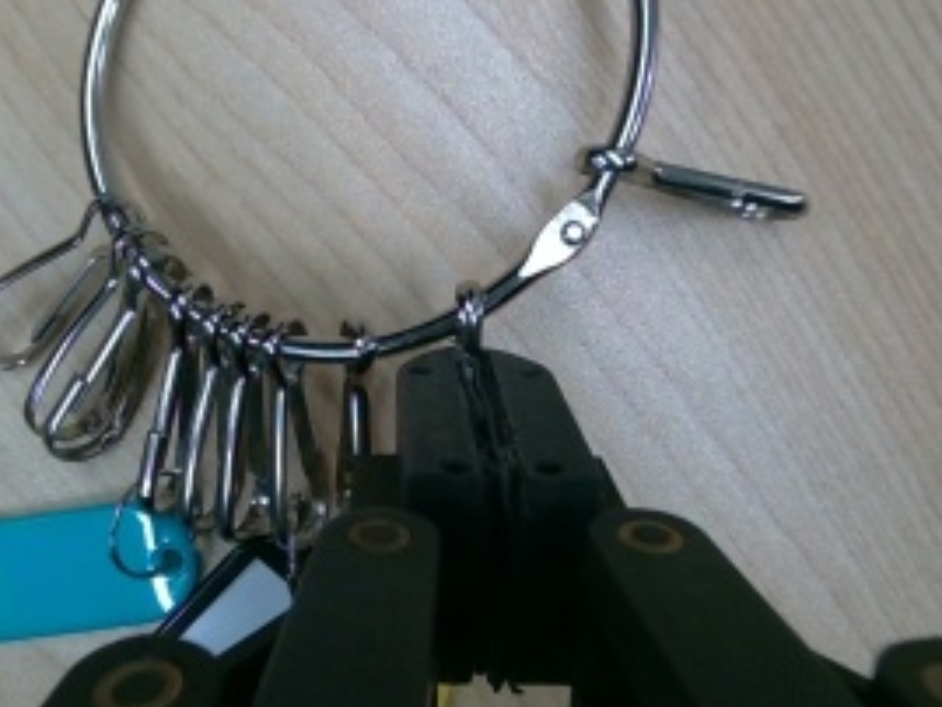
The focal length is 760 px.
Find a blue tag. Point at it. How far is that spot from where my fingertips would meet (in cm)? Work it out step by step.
Where the fingertips would meet: at (461, 407), depth: about 11.2 cm
Blue tag: at (29, 582), depth: about 12.7 cm
Forward = object depth - fingertip depth = 12.7 - 11.2 = 1.5 cm
Right of the fingertips: about -7.1 cm
Down from the fingertips: about 3.0 cm
Straight-line distance = sqrt(forward^2 + right^2 + down^2) = sqrt(1.5^2 + (-7.1)^2 + 3.0^2) = 7.9 cm
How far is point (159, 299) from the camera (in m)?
0.12
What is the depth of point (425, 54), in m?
0.12
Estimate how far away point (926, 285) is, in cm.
12.4
